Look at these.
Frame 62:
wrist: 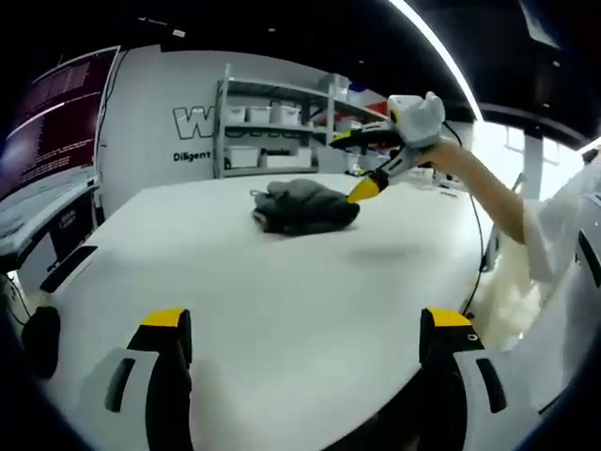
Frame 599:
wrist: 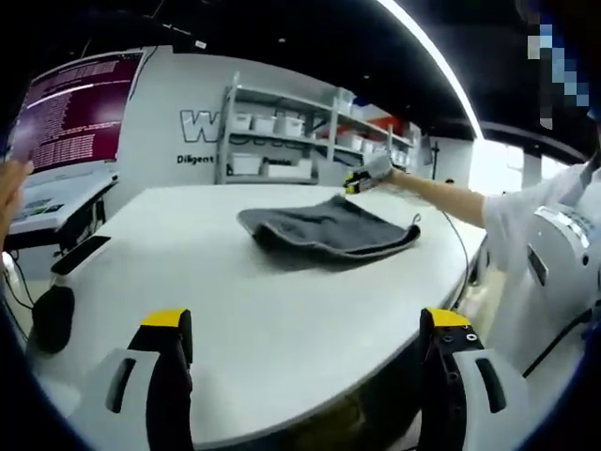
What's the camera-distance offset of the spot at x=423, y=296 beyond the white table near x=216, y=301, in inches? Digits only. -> 1.5
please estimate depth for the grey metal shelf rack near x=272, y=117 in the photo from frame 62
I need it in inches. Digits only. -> 91.5
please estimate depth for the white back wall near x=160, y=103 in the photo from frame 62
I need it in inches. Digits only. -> 67.5
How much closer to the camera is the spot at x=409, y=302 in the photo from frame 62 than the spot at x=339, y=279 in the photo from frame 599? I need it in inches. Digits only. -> 3.3
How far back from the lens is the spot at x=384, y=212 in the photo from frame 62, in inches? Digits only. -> 20.2
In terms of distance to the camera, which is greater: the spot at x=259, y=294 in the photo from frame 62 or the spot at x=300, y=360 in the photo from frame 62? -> spot at x=259, y=294 in the photo from frame 62
